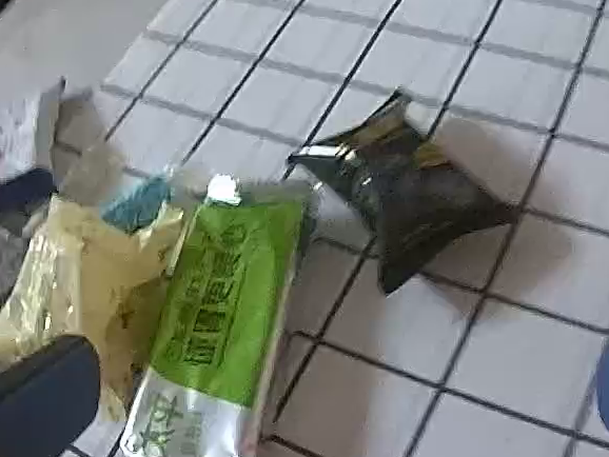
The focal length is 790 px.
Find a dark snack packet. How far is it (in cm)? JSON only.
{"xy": [412, 197], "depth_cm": 27.0}
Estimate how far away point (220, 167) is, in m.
0.332
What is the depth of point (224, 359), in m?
0.251
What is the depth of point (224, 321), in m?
0.260
